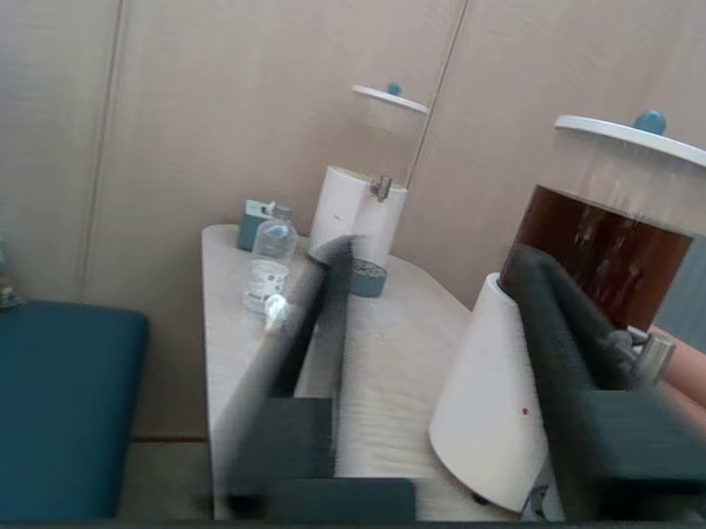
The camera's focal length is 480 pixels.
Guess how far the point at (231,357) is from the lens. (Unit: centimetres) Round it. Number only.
71

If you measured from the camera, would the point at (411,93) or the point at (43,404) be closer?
point at (43,404)

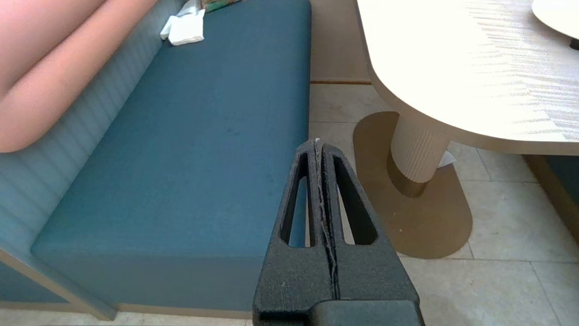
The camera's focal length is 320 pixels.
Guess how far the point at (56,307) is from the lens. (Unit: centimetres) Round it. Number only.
87

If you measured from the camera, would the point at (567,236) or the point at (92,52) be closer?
point at (92,52)

